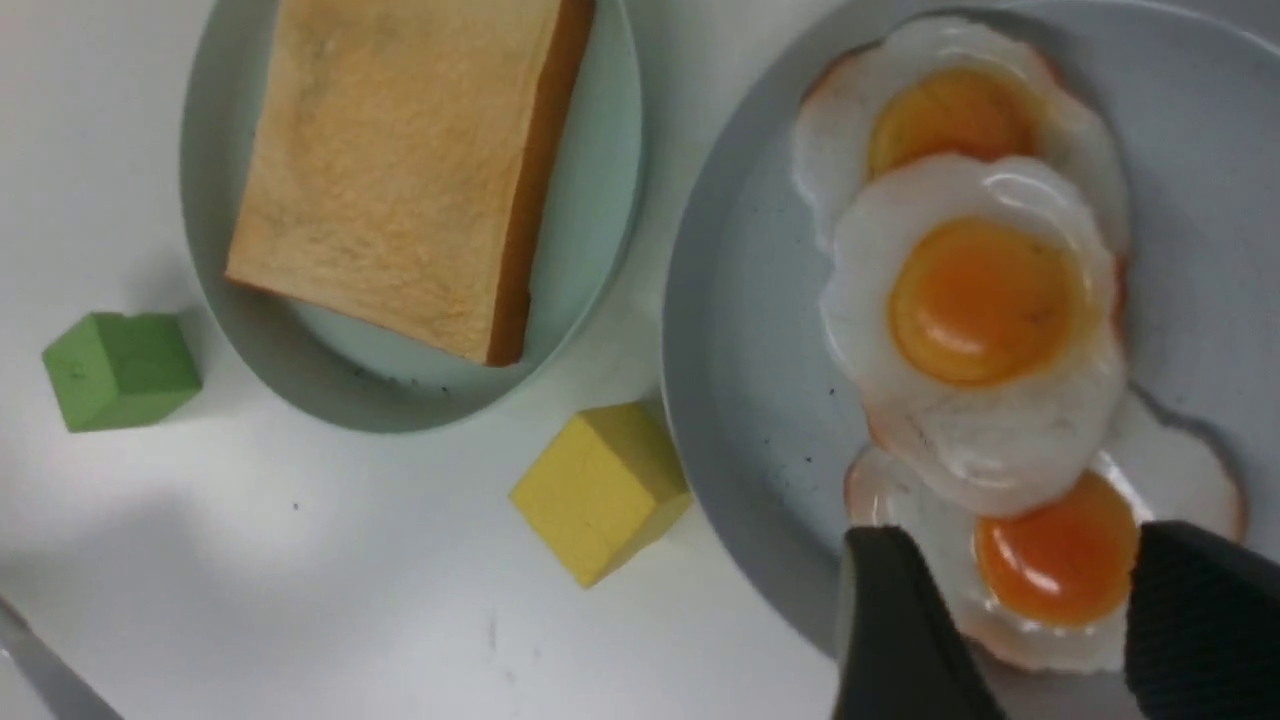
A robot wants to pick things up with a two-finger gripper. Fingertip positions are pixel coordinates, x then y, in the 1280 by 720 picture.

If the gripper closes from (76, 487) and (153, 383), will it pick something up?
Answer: No

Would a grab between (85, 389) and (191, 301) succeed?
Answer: Yes

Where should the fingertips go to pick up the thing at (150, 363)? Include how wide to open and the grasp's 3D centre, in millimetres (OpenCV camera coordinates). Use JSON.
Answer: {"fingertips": [[116, 303], [170, 446]], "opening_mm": 64, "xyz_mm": [-204, -1, 361]}

